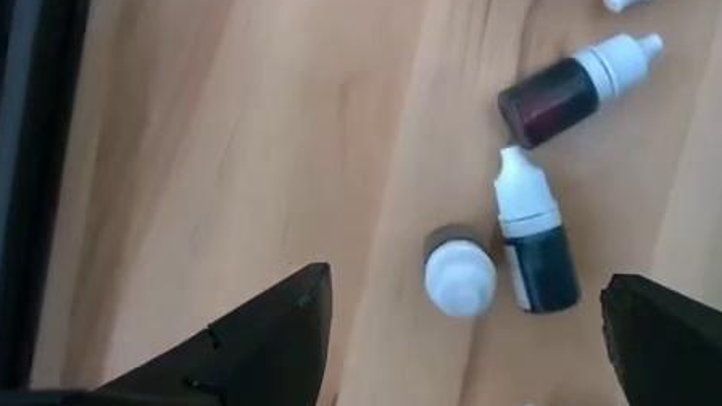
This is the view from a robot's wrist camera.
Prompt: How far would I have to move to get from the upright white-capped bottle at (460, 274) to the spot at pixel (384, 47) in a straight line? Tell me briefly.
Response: About 72 mm.

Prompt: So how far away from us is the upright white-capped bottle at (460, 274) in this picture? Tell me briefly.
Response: That's 132 mm.

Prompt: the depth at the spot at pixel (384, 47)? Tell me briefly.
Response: It's about 156 mm away.

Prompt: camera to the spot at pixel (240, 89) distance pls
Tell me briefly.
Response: Depth: 162 mm.

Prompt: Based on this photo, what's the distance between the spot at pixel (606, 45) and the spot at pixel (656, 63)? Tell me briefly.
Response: Roughly 24 mm.

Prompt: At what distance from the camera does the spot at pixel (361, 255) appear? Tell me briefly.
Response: Its depth is about 164 mm.

